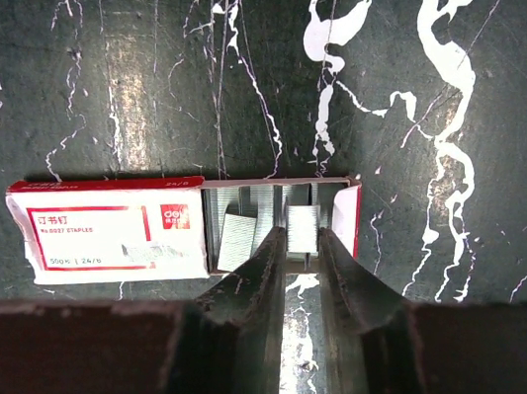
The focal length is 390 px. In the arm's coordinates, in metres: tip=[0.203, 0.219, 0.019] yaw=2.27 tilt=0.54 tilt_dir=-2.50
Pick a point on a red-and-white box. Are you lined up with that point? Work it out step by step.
Red-and-white box: pixel (123, 229)
Going straight down, the gripper lands at: (303, 240)
Offset right in the image ≈ -0.066 m
Offset up in the image ≈ 0.007 m
Image right, in the arm's axes = (cos(yaw), sin(yaw)) = (cos(2.27), sin(2.27)) = (-0.644, 0.765)
Image up, in the arm's axes = (-sin(yaw), cos(yaw)) = (-0.765, -0.644)
Move = offset right * image right + offset up * image up = -0.066 * (-0.644, 0.765) + 0.007 * (-0.765, -0.644) = (0.037, -0.055) m
Target = tip + move = (0.203, 0.219) + (0.037, -0.055) = (0.240, 0.164) m
Length of the move = sqrt(0.037^2 + (-0.055)^2) = 0.066 m
Lined up (within 0.02 m)? 0.066 >= 0.02, so no
